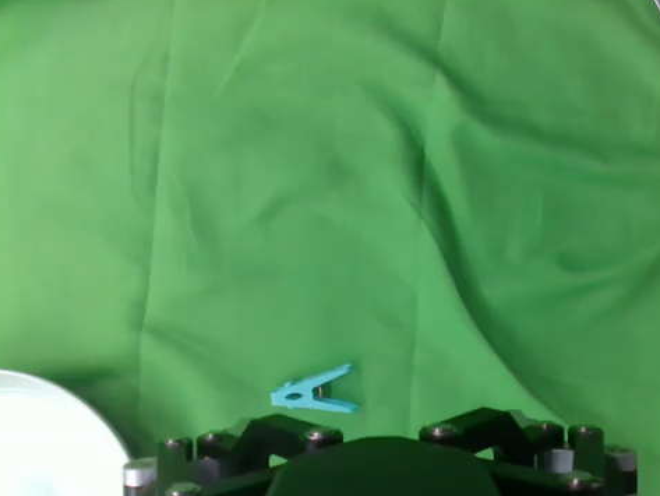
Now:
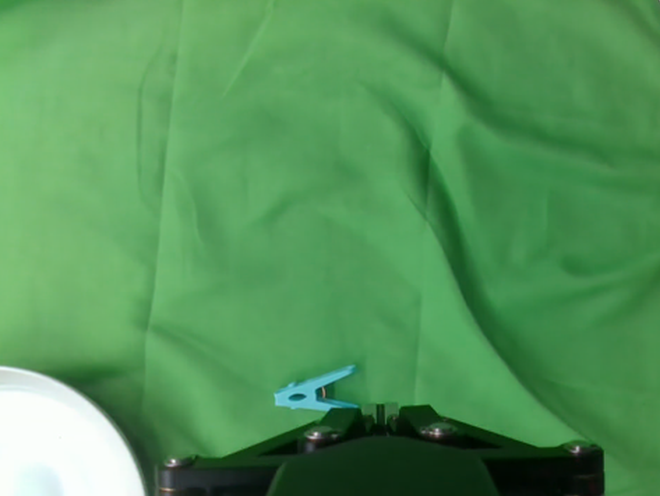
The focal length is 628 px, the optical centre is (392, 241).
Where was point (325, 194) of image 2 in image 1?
[320, 194]
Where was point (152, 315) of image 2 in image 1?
[147, 316]
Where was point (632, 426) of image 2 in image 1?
[628, 422]
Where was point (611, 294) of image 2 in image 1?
[606, 290]
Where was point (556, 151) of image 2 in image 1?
[550, 149]
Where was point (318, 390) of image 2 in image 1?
[315, 389]
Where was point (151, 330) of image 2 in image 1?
[146, 331]
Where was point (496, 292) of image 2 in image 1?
[491, 290]
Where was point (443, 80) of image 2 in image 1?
[437, 78]
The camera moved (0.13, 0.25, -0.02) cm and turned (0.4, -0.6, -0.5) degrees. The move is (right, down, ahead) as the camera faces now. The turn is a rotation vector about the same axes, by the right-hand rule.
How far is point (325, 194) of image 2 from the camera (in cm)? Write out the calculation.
Match in image 1: (320, 194)
Lens distortion: small
With the camera's turn undone = (320, 194) rotated by (-0.4, 0.6, 0.5) degrees = (327, 198)
Parallax in y = 198 - 194 = 4 px, too small to triangulate
Estimated depth ≈ 42.5 cm
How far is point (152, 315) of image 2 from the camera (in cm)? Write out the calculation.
Match in image 1: (147, 316)
Lens distortion: small
With the camera's turn undone = (147, 316) rotated by (-0.4, 0.6, 0.5) degrees = (154, 318)
Parallax in y = 318 - 315 = 3 px, too small to triangulate
Estimated depth ≈ 42.2 cm
